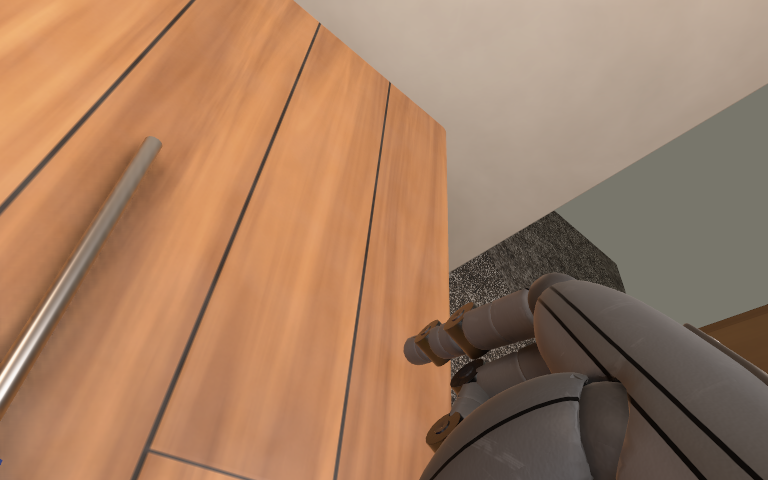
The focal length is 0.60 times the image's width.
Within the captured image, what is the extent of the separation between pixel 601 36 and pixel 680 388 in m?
1.135

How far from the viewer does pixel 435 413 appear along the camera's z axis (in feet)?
1.085

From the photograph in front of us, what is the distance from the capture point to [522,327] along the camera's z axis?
0.124 metres

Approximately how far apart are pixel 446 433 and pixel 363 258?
24.1cm

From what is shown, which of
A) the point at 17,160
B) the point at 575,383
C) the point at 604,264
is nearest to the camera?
the point at 575,383

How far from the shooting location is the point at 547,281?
118 mm

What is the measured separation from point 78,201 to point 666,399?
261 mm

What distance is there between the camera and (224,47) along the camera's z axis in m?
0.373

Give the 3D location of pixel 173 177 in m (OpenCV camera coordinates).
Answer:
(-0.126, -0.038, 0.281)

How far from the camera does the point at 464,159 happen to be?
1278 mm

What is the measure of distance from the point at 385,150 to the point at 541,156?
2.966ft

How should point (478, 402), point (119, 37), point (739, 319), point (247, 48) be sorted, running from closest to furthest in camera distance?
1. point (478, 402)
2. point (119, 37)
3. point (247, 48)
4. point (739, 319)

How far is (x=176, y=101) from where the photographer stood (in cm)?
31.2

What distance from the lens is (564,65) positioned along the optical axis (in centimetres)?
106.3

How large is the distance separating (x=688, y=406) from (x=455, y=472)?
0.121 ft

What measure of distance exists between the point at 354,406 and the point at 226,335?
9.1cm

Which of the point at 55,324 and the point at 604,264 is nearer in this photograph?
the point at 55,324

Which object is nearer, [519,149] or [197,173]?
[197,173]

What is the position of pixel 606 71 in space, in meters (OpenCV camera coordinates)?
(0.508, -0.385, 1.066)

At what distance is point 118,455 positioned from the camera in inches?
7.69

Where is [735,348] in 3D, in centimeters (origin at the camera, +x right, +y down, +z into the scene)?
(131.3, 40.5, 174.5)

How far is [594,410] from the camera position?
0.072 meters
